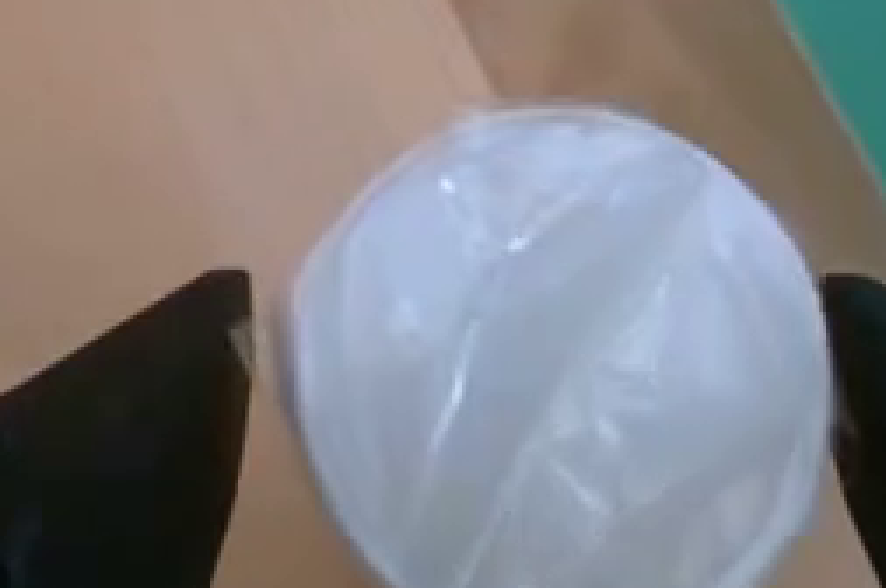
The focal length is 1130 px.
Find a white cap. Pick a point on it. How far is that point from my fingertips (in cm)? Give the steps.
Where the fingertips would meet: pixel (546, 349), depth: about 10.9 cm
White cap: pixel (558, 379), depth: about 9.4 cm
Forward = object depth - fingertip depth = 9.4 - 10.9 = -1.5 cm
Right of the fingertips: about 0.0 cm
Down from the fingertips: about 0.0 cm
Straight-line distance = sqrt(forward^2 + right^2 + down^2) = sqrt((-1.5)^2 + 0.0^2 + 0.0^2) = 1.5 cm
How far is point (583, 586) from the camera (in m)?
0.09
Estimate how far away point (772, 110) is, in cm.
18.1
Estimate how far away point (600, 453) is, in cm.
9.2
